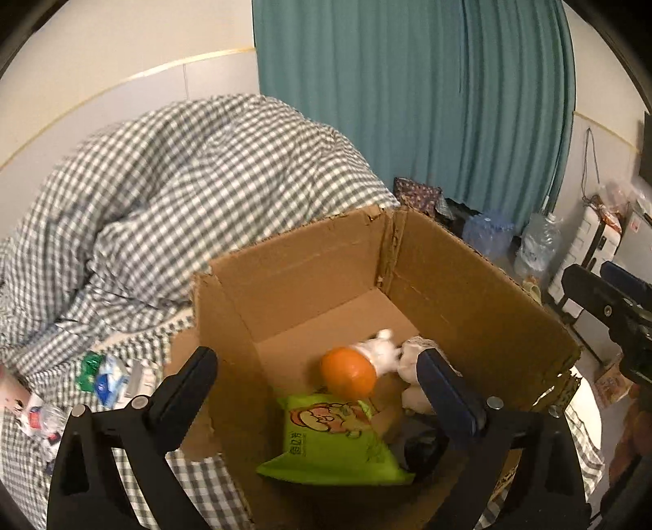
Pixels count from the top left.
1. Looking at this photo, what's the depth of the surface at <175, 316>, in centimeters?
~37.6 cm
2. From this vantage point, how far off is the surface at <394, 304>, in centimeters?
~35.4 cm
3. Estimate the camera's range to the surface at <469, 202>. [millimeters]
~1825 mm
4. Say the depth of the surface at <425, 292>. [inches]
~11.5 in
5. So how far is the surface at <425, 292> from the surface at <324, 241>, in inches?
~5.4 in
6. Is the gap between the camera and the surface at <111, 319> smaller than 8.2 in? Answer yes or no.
no
